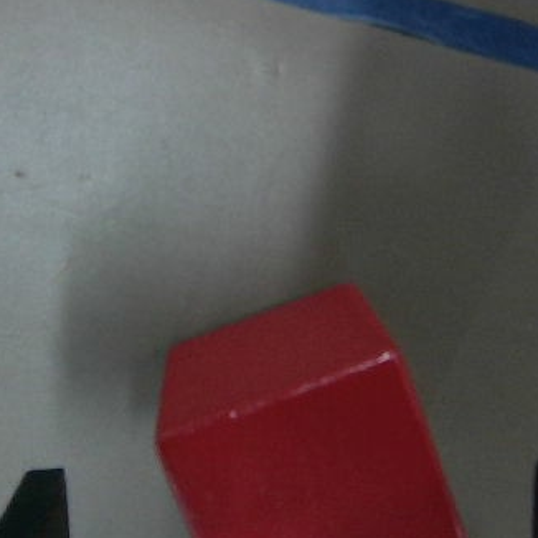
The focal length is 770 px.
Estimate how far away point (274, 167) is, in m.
0.180
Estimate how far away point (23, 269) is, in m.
0.183
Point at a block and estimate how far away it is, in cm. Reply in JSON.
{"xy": [299, 453], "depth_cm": 13.9}
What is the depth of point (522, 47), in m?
0.176
